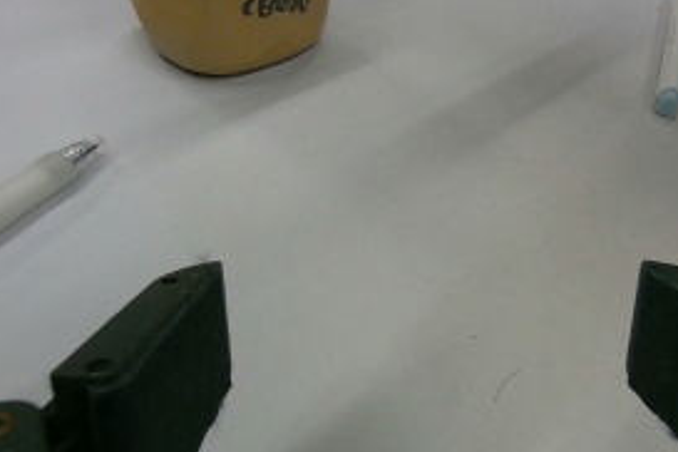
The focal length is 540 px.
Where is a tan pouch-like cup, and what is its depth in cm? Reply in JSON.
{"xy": [232, 11], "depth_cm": 20.6}
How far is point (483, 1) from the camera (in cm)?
31.9
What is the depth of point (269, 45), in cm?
22.7
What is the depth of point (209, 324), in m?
0.09
